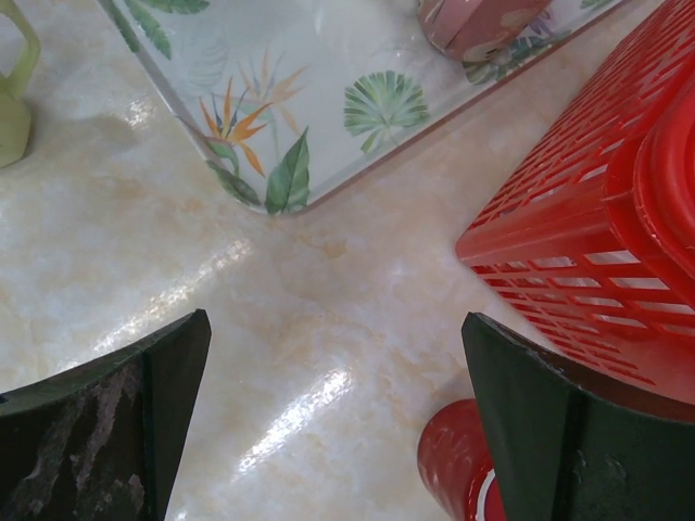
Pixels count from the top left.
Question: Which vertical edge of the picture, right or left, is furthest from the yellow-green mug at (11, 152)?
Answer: right

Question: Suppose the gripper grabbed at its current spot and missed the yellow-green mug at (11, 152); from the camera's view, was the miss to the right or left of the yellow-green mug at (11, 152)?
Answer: right

